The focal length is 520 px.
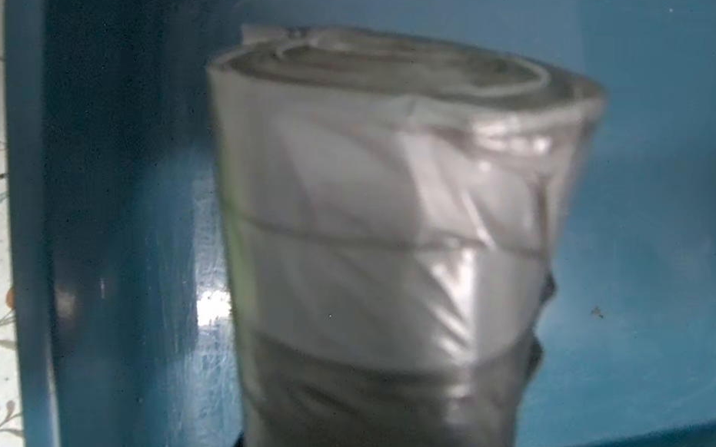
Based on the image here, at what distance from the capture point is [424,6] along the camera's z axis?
0.175m

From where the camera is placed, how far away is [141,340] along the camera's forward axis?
0.576 feet

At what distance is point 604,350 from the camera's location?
0.235 m

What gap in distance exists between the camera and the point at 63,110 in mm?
110

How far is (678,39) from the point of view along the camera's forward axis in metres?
0.198

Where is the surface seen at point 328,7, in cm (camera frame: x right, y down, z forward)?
(-1.0, -7.0, 16.8)

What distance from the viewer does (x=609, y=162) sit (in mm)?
208

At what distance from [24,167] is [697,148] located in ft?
0.782

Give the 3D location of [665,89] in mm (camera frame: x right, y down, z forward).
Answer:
(126, -52, 203)

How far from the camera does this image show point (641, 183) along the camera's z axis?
214mm

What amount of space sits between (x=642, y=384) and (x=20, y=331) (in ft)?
0.792

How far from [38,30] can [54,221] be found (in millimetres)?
37

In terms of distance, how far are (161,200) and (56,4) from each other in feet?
0.259

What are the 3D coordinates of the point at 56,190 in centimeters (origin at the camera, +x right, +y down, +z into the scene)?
(-6.4, -0.7, 11.1)

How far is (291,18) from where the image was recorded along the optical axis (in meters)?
0.167

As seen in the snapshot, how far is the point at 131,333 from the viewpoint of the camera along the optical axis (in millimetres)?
165
